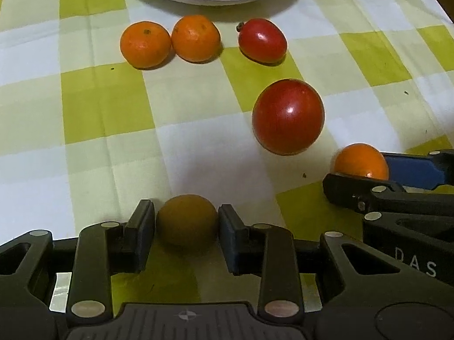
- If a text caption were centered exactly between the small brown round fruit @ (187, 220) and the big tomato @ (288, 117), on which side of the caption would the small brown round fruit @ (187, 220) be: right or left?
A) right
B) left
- B
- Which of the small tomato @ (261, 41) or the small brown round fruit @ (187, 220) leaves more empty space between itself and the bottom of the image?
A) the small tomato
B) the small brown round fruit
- A
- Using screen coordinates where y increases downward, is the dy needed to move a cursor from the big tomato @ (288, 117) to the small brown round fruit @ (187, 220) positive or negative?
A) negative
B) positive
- B
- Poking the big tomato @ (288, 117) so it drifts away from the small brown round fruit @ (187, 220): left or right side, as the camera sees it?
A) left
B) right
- A
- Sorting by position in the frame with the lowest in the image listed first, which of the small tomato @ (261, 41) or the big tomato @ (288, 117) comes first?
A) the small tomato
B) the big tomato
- B
